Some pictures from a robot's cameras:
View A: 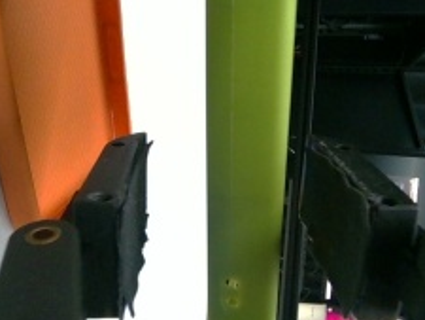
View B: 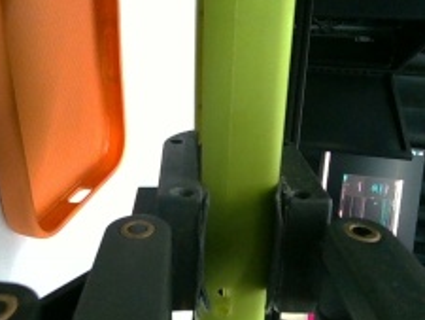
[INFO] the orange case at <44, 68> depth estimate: 144 mm
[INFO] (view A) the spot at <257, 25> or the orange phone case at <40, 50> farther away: the orange phone case at <40, 50>
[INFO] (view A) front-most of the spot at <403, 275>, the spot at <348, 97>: the spot at <403, 275>
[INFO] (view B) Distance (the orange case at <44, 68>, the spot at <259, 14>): 107 mm
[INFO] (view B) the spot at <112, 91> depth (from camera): 192 mm
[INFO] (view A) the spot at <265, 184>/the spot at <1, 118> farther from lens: the spot at <1, 118>
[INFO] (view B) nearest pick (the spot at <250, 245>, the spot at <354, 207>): the spot at <250, 245>
